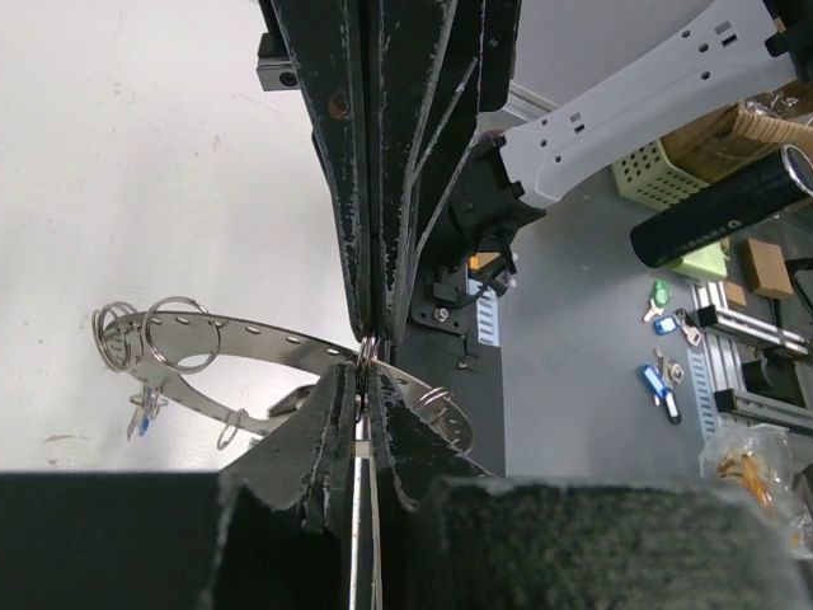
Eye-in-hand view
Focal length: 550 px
open gripper how much for the black cylinder?
66 mm

How far is the green basket from where the picture was taken?
747 mm

Give the 3D distance separating the black cylinder at column 731, row 203 and the green basket at column 654, row 172.
108 mm

